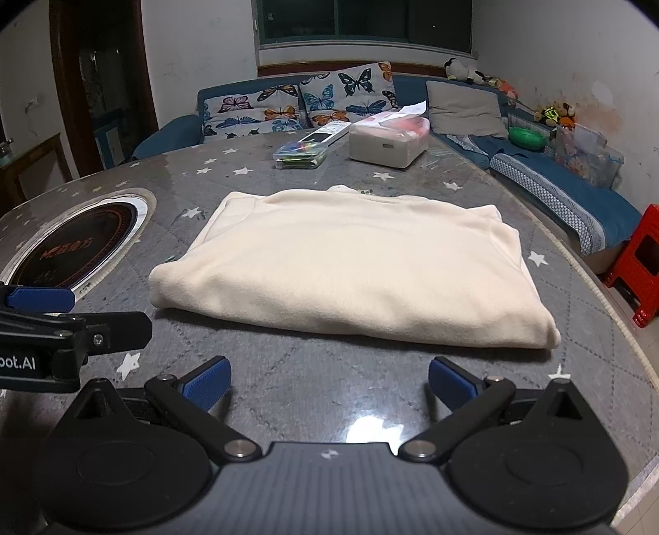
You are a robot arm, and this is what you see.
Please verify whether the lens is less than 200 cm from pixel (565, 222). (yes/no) yes
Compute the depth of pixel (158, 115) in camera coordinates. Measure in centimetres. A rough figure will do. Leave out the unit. 172
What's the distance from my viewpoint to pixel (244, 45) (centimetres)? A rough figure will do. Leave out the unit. 154
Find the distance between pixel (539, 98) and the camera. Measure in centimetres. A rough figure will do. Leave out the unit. 161
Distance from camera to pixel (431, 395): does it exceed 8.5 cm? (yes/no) yes
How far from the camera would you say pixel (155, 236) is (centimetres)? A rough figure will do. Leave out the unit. 29
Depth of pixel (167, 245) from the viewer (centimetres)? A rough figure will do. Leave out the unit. 27
